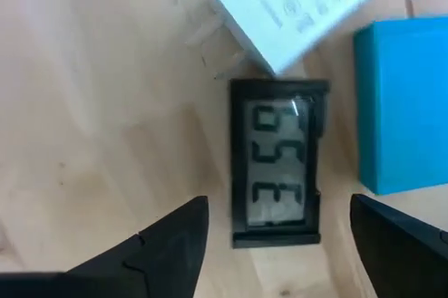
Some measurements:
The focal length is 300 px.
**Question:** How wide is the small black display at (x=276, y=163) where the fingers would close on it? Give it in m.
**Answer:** 0.03 meters

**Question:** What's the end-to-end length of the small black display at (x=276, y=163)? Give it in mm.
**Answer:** 63 millimeters

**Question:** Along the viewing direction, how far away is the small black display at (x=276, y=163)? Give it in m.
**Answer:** 0.11 meters

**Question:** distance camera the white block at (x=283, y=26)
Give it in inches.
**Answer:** 3 inches

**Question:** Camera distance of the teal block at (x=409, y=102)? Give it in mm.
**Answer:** 106 millimeters

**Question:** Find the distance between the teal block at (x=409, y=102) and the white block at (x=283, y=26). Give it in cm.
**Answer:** 5 centimeters

